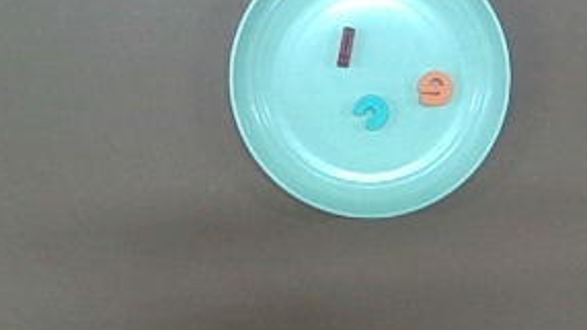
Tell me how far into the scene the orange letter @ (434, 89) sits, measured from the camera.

22.8 in

